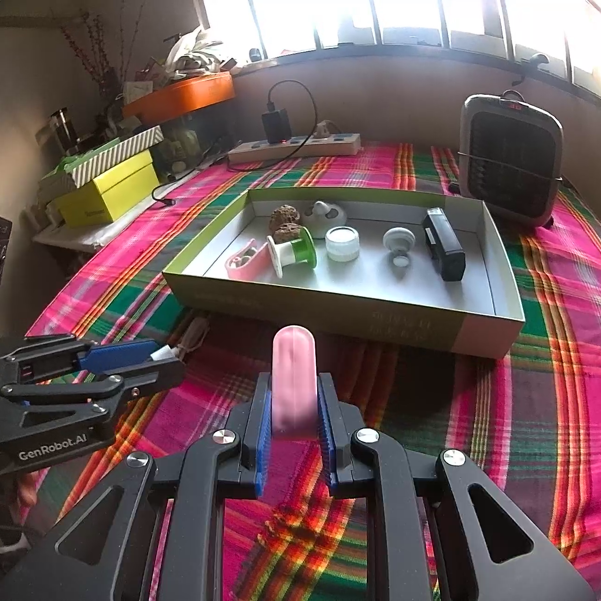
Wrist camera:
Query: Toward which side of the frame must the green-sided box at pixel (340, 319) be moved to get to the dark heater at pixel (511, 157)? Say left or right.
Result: right
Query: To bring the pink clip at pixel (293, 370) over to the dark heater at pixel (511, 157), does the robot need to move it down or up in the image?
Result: up
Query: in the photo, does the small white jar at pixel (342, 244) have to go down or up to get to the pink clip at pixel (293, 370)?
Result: down
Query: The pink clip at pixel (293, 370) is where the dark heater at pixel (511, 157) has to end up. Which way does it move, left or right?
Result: left
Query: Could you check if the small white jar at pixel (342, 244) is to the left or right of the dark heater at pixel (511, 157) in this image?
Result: left
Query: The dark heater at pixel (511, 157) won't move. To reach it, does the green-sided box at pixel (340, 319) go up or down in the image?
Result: up
